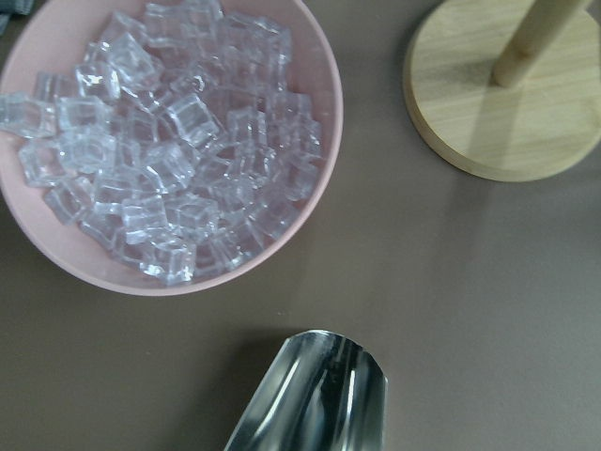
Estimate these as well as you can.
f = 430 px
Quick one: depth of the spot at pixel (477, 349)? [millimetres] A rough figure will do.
299 mm.
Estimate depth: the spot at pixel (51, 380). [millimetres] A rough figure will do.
The camera is 323 mm from the spot at pixel (51, 380).
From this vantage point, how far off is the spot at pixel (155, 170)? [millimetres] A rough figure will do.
Maybe 302 mm.
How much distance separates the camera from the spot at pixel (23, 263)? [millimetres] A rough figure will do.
Approximately 338 mm.
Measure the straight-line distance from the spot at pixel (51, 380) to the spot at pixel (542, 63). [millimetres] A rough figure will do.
Roughly 430 mm.
